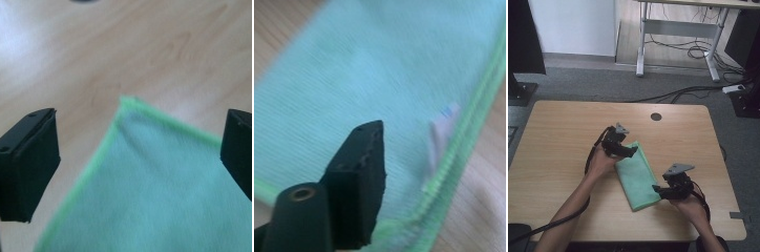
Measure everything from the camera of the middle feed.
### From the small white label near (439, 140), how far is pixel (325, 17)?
roughly 4.8 in

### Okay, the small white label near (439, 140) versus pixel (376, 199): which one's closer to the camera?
pixel (376, 199)

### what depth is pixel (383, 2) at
roughly 8.0 in

